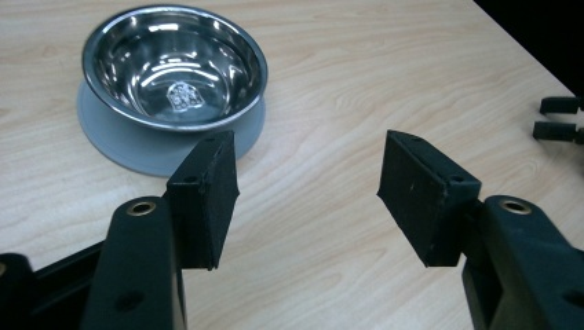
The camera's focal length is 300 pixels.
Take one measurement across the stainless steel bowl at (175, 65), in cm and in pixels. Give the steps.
True size: about 13.4 cm
Edges: (84, 68), (266, 68)
Size in the image = 266 - 84 = 182 px
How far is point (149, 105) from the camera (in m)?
0.26
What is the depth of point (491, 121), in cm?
39.0
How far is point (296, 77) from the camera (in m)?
0.33
